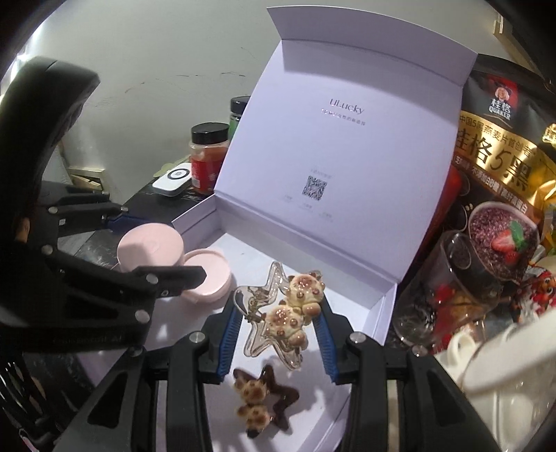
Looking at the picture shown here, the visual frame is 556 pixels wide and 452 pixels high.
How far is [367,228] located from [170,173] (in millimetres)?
339

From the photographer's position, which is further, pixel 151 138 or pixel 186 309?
pixel 151 138

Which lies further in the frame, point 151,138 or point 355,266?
point 151,138

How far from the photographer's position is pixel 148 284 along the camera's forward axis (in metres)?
0.094

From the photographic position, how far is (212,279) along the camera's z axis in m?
0.200

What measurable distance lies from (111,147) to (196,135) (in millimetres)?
510

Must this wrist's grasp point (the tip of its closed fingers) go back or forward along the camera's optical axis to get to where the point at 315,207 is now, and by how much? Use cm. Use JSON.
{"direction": "forward", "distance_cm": 6.6}

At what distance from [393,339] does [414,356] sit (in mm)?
162

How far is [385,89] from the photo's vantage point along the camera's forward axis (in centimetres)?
15.0

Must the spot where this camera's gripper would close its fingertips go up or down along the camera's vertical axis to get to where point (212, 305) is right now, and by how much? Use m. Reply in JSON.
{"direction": "down", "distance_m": 0.029}

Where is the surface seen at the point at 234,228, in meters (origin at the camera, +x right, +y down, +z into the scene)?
(-0.051, -0.015, 0.258)

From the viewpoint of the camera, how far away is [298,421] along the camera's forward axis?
5.09 inches

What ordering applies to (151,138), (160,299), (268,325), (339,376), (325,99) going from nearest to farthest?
(339,376)
(268,325)
(325,99)
(160,299)
(151,138)

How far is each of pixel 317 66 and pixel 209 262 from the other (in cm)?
24.4

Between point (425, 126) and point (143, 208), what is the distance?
0.397 metres

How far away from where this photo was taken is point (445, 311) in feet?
0.566

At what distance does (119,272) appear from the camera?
0.084m

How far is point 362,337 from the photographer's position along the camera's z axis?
75 mm

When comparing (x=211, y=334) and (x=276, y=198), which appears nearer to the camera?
(x=211, y=334)

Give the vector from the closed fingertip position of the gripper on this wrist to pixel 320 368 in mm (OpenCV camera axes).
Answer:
(39, 80, 37)

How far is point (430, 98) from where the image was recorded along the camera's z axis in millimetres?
131

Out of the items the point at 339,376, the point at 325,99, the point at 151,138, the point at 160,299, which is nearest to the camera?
the point at 339,376

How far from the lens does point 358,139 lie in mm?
170

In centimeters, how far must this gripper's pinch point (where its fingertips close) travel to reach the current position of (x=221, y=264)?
10.2

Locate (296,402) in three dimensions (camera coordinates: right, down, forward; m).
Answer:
(0.018, 0.138, 0.143)

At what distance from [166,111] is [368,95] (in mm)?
447

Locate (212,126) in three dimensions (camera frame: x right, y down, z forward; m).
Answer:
(-0.096, -0.173, 0.280)
